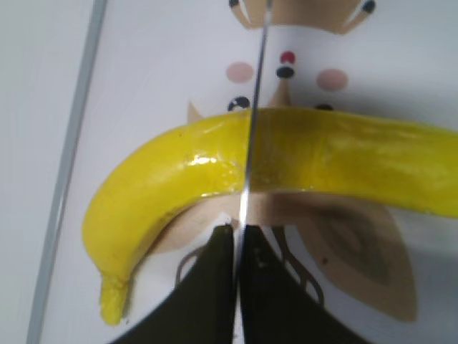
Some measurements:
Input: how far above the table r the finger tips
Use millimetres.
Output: approx. 44 millimetres
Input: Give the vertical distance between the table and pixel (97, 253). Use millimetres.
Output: approx. 24 millimetres
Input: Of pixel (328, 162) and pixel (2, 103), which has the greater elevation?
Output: pixel (328, 162)
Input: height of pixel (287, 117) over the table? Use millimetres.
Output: approx. 35 millimetres
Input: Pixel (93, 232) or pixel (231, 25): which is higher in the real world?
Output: pixel (93, 232)
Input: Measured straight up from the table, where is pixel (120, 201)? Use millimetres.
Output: approx. 32 millimetres
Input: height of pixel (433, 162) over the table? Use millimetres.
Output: approx. 32 millimetres
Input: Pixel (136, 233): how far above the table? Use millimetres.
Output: approx. 25 millimetres
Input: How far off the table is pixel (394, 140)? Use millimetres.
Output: approx. 33 millimetres
